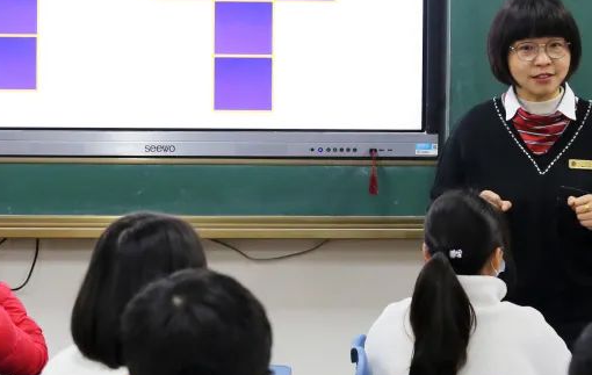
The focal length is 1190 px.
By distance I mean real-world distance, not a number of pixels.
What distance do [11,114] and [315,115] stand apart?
2.90 feet

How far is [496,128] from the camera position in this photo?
3.05m

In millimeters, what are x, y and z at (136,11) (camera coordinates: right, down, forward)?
(-464, -514, 3479)

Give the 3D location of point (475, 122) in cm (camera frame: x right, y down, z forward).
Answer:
(47, -17, 308)

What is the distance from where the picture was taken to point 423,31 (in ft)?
11.5

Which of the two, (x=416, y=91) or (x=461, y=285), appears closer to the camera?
(x=461, y=285)

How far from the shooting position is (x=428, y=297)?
211cm

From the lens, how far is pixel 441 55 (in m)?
3.50

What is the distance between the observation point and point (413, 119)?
3.51m

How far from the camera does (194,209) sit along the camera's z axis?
3.50 metres

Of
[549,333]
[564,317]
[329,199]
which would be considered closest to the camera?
[549,333]

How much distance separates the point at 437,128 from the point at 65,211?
3.67 ft

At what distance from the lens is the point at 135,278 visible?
1898mm

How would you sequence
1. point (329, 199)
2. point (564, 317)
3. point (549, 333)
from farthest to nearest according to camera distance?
point (329, 199)
point (564, 317)
point (549, 333)

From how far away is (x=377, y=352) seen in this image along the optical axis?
2223mm

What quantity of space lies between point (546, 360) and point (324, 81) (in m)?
1.55

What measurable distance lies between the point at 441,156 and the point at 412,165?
14.6 inches

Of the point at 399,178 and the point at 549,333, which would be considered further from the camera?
the point at 399,178

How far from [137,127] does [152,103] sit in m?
0.08

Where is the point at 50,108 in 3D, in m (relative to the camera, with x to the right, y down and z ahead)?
(-0.71, -0.23, 3.49)

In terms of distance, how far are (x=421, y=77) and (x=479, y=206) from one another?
127 centimetres

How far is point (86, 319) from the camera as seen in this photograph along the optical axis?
1.84 metres

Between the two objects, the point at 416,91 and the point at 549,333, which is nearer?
the point at 549,333
